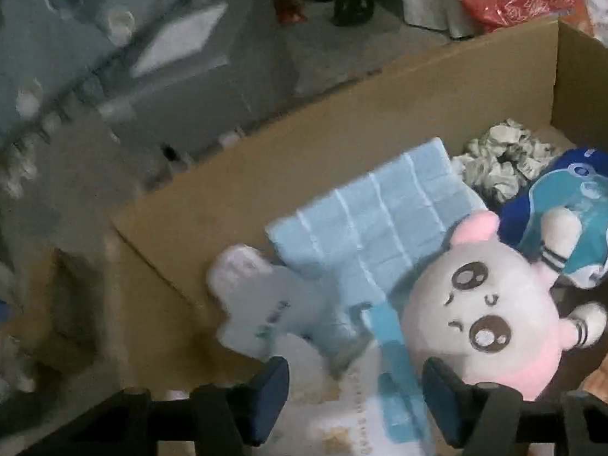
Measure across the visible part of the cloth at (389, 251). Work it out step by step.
Real span ~ 12.9 cm
Edge pixels: (324, 287), (482, 202)
Apparent span = sqrt((482 - 324)**2 + (287 - 202)**2) = 179 px
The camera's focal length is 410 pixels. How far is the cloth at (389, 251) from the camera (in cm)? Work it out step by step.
Depth = focal length * real span / apparent span = 410 * 12.9 / 179 = 29.5 cm
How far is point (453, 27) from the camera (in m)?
1.25
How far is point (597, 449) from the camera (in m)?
0.06
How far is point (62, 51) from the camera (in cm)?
153.7
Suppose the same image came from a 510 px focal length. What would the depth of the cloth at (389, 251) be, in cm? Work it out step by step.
Depth = focal length * real span / apparent span = 510 * 12.9 / 179 = 36.8 cm
